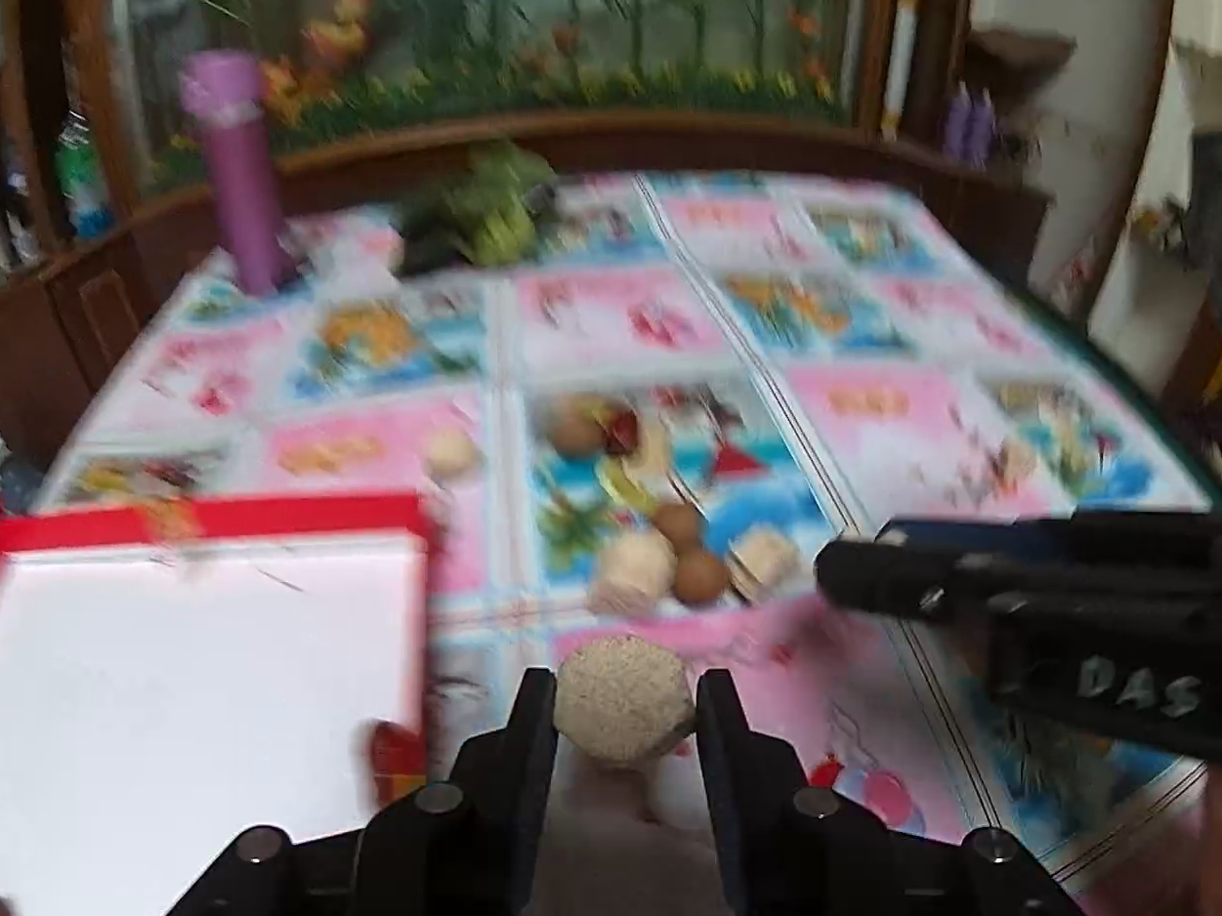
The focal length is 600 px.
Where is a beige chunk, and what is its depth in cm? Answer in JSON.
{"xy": [626, 707], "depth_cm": 11.0}
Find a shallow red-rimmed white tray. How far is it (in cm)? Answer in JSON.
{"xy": [121, 698], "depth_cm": 16.4}
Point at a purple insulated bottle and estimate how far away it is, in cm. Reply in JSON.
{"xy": [246, 231], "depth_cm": 37.0}
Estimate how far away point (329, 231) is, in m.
0.496
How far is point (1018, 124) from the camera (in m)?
1.064
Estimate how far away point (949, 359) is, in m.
0.356
